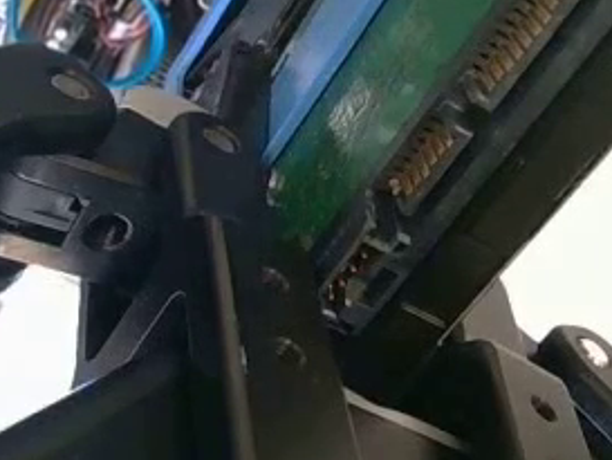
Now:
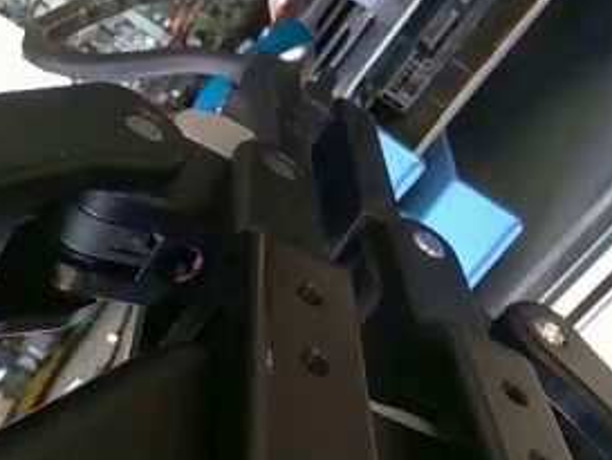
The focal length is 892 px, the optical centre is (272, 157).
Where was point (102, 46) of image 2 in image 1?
out of view
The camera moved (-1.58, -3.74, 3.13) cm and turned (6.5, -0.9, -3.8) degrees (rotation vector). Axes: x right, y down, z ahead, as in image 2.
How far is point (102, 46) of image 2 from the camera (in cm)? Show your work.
In image 1: out of view, so can't triangulate
Depth ≈ 34.7 cm
